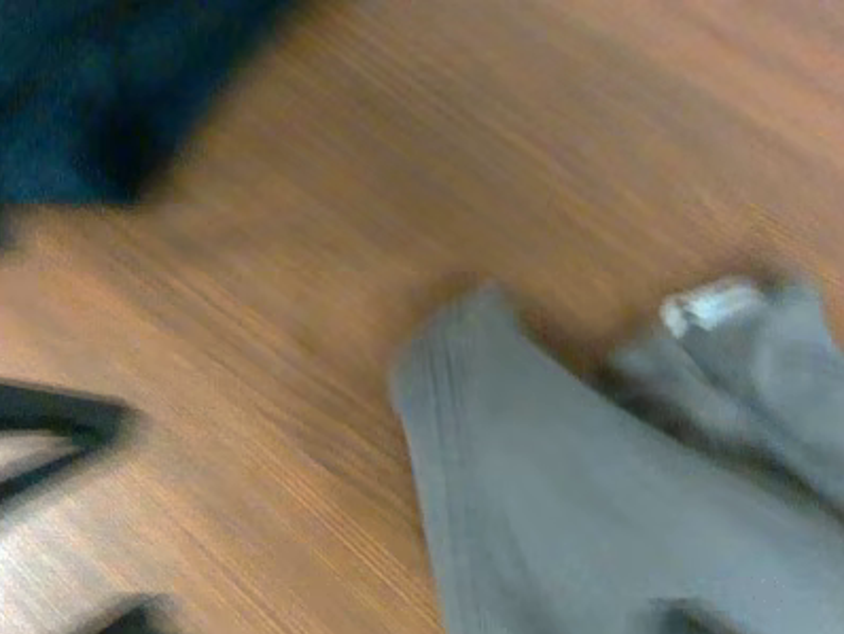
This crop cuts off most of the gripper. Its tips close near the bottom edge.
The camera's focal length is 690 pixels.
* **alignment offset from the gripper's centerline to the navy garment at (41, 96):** left by 18.8 cm and up by 5.8 cm
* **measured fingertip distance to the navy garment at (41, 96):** 36.3 cm
